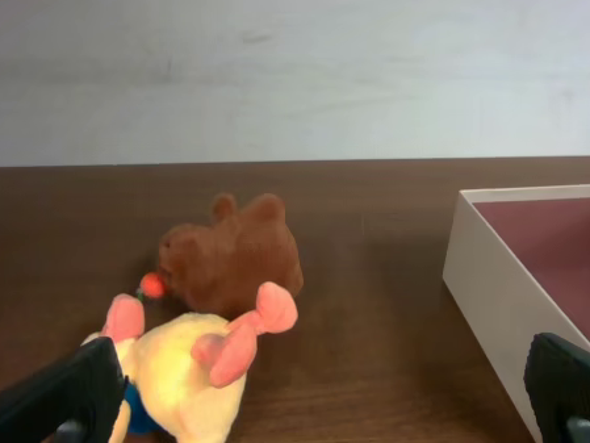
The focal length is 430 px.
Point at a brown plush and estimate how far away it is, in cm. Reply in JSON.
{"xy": [224, 258], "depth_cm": 32.3}
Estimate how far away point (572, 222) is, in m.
0.367
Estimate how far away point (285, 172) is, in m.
0.589
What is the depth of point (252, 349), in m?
0.223
